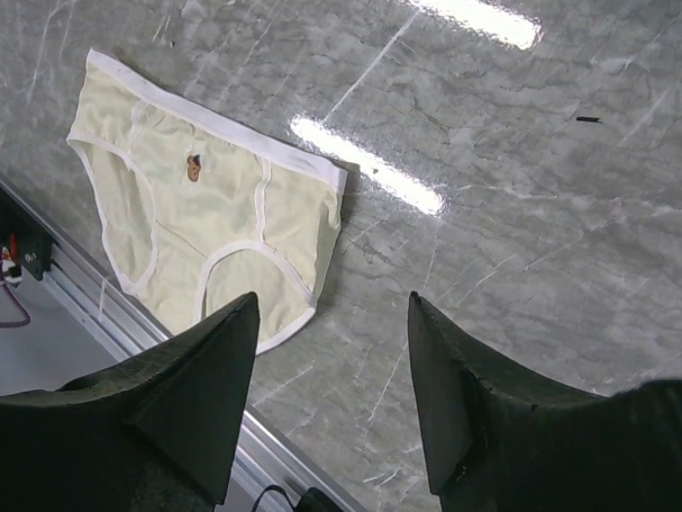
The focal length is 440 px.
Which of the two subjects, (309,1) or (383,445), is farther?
(383,445)

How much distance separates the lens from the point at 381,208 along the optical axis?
0.285 m

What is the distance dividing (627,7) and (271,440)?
39.8cm

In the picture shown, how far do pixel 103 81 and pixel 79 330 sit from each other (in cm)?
31.4

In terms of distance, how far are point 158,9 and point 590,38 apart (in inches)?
12.16

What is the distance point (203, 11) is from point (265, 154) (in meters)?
0.115

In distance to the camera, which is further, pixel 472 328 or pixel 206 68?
pixel 206 68

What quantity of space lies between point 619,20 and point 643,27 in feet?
0.034

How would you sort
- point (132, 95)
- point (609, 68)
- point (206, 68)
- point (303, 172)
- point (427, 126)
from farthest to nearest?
point (132, 95) > point (206, 68) > point (303, 172) > point (427, 126) > point (609, 68)

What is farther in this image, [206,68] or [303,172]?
[206,68]

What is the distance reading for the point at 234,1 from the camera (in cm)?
30.3

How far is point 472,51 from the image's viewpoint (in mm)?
231

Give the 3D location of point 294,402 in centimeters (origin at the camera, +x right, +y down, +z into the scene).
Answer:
(-3.9, 12.3, 37.5)

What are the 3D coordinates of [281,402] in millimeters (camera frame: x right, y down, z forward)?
(-51, 126, 383)

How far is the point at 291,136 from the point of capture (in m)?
0.307

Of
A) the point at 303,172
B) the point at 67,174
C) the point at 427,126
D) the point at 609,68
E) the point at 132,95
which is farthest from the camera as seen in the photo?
the point at 67,174

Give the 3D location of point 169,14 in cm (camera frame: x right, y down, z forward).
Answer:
(-13.3, -18.7, 33.7)

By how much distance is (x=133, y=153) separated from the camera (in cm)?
39.2

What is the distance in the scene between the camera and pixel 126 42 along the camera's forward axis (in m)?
0.371

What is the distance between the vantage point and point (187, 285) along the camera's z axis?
40.6 centimetres

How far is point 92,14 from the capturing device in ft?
1.264

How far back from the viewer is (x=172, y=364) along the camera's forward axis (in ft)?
0.284

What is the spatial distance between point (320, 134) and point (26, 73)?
0.381 meters
